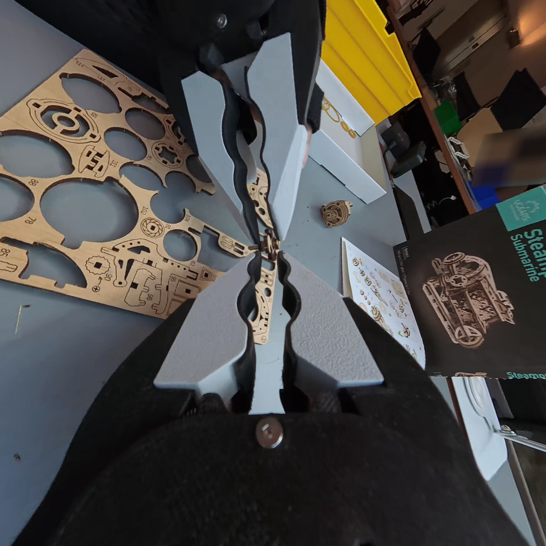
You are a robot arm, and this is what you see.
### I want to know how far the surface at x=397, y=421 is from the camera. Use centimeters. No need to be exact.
About 6 cm

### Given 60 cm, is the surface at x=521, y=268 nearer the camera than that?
Yes

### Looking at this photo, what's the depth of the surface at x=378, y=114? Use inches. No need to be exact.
About 18 in

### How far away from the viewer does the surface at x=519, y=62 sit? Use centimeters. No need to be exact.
About 431 cm

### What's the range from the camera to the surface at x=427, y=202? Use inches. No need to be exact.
About 69 in

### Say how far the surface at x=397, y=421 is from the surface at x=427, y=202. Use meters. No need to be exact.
About 2.13 m

